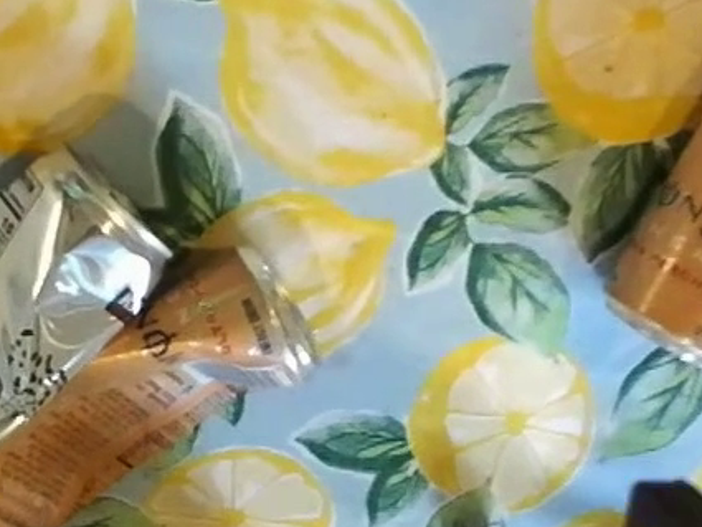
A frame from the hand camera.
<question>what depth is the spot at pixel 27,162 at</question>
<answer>Roughly 42.1 cm.</answer>
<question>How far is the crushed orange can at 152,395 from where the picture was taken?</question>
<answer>Looks like 42.2 cm.</answer>
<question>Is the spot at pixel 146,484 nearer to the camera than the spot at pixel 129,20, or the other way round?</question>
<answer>The closer one is the spot at pixel 129,20.</answer>
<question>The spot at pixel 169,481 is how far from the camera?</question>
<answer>Somewhere near 47.9 cm.</answer>
